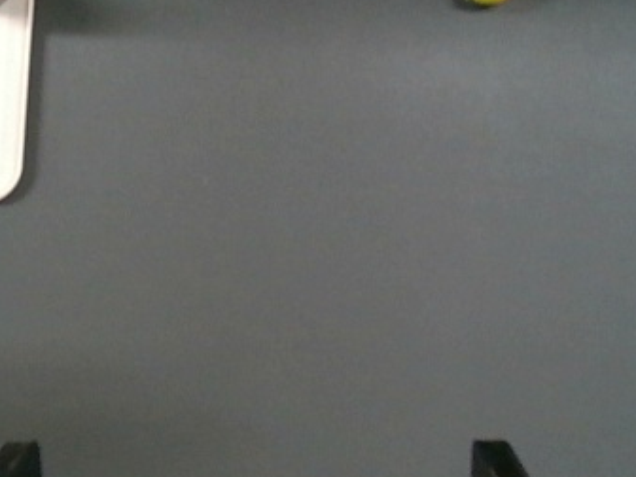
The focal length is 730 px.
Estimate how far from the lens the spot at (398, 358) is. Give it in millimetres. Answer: The depth is 634 millimetres.
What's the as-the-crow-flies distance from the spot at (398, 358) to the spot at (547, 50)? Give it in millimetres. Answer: 289 millimetres
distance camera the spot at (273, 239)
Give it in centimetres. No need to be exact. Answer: The depth is 62 centimetres.
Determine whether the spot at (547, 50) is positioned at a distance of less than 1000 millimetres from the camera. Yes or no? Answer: Yes
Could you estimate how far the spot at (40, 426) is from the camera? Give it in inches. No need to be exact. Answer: It's 25 inches away.
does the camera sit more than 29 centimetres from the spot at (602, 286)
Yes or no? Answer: Yes
